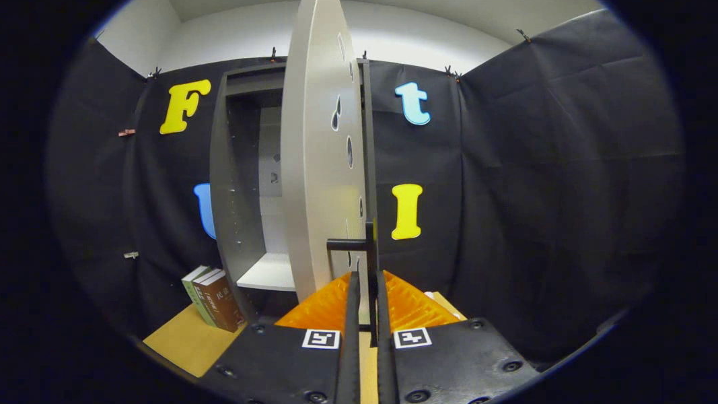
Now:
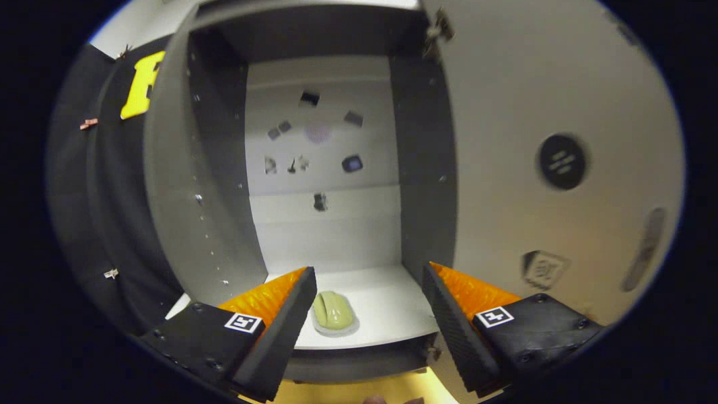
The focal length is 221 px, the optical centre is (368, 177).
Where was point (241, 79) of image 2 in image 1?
[256, 118]
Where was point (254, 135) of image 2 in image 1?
[264, 158]
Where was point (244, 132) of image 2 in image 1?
[258, 156]
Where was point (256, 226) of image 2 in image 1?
[262, 217]
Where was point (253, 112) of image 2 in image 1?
[263, 143]
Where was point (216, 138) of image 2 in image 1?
[242, 159]
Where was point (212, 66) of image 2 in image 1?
[239, 116]
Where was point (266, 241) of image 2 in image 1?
[267, 227]
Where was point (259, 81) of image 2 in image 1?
[268, 121]
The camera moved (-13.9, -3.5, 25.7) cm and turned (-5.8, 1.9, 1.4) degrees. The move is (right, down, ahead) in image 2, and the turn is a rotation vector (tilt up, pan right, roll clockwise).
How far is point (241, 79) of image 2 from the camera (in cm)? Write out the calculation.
Match in image 1: (256, 118)
Lens distortion: too large to triangulate
Depth: about 40.6 cm
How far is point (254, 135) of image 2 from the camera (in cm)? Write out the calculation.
Match in image 1: (264, 158)
Lens distortion: too large to triangulate
Depth: about 46.5 cm
